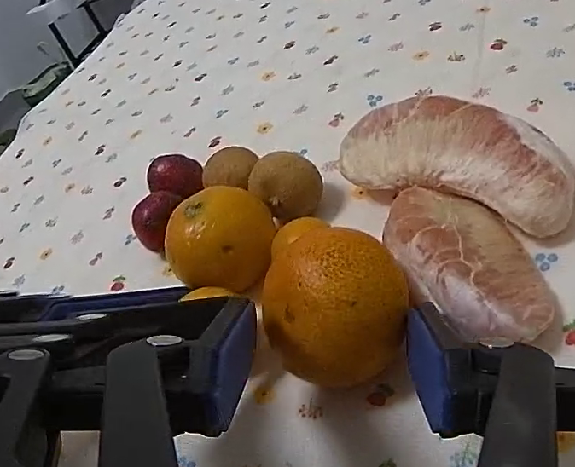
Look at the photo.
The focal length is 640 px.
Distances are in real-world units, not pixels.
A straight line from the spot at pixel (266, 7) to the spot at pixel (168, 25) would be 9.5 cm long.
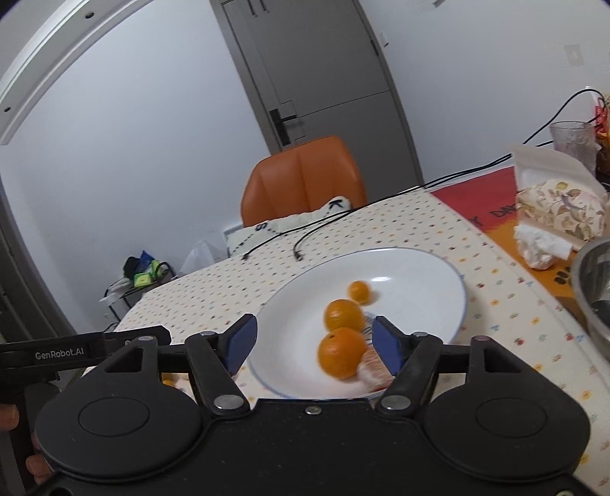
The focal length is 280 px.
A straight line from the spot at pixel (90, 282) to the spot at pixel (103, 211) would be 71.5 cm long.
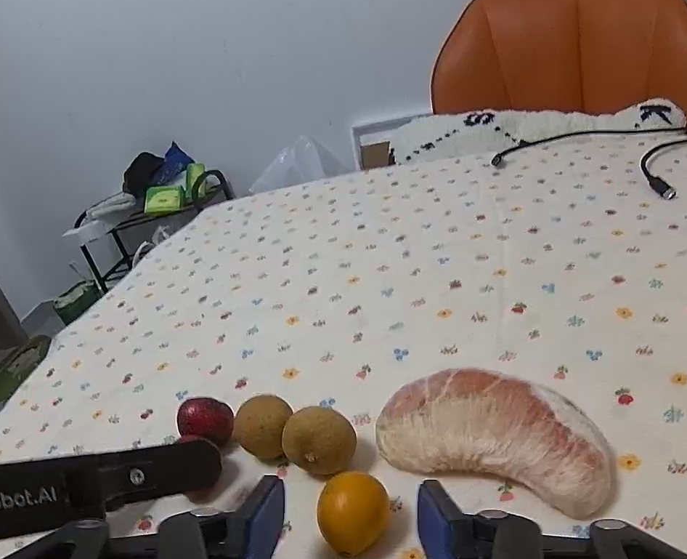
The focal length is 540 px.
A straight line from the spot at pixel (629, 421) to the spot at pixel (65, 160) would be 231.9 cm long.
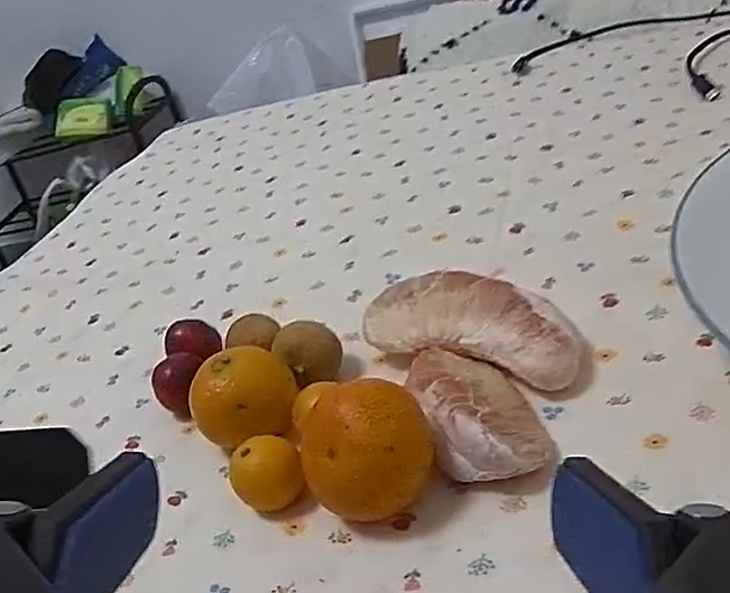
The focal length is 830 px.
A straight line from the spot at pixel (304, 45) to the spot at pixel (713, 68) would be 131.1 cm long.
